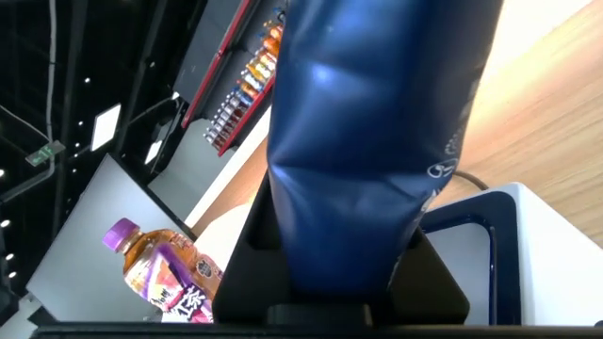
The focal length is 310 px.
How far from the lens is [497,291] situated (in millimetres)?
107

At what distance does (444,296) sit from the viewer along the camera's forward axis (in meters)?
0.07

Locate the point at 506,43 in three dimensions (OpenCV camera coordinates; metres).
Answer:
(0.219, -0.132, 0.331)

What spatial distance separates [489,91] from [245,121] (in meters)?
2.14

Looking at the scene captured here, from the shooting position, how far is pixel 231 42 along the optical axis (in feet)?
7.21

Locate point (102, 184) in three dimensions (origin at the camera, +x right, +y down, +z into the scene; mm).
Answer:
(-395, 33, 612)

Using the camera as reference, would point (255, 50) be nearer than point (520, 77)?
No

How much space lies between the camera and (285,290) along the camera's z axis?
0.07 m

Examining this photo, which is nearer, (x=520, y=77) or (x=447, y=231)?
(x=447, y=231)

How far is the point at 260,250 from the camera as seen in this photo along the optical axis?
0.257 feet

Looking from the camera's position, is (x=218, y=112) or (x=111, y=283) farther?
(x=218, y=112)

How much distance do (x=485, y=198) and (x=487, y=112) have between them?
25.4cm

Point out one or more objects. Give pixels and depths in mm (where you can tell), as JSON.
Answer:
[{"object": "bottle", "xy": [166, 268], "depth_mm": 283}, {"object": "scanner", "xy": [513, 254], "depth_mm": 109}, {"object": "tube", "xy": [378, 141]}]

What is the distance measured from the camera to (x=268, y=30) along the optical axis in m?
2.06

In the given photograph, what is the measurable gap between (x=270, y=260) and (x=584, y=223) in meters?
0.19

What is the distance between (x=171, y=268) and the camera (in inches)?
11.19

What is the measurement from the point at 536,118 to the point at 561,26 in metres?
0.12

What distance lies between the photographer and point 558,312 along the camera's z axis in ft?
0.32
